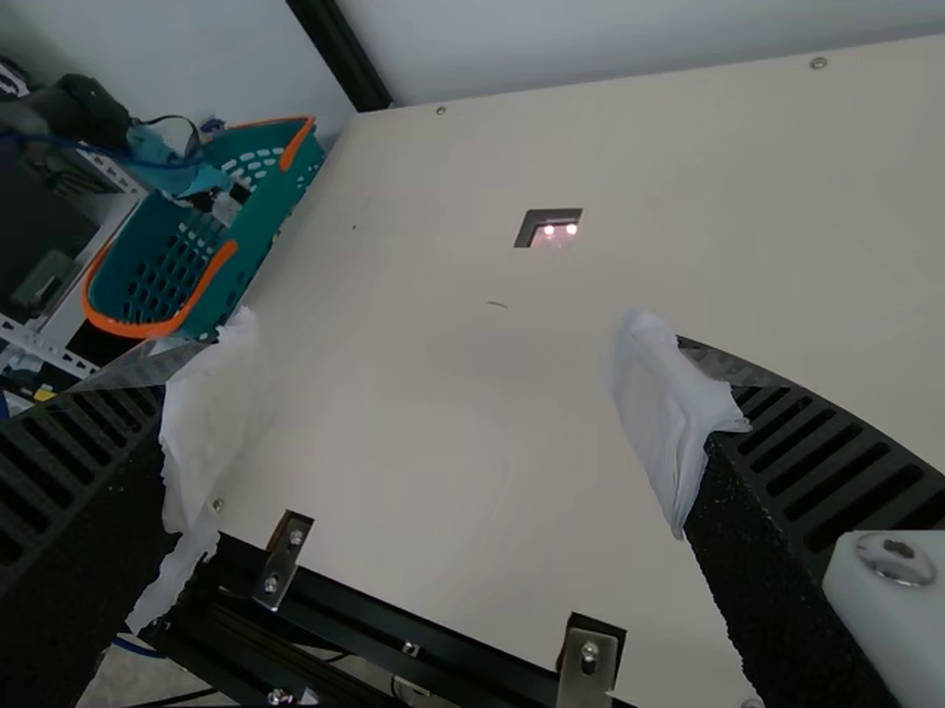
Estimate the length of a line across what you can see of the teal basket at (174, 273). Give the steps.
True size ≈ 39.8 cm
Edges: (122, 336), (303, 118)
Size in the image = sqrt((303 - 122)^2 + (336 - 118)^2) = 283 px
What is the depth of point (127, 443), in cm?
8.0
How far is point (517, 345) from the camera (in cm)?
52.9
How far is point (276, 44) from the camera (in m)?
0.86
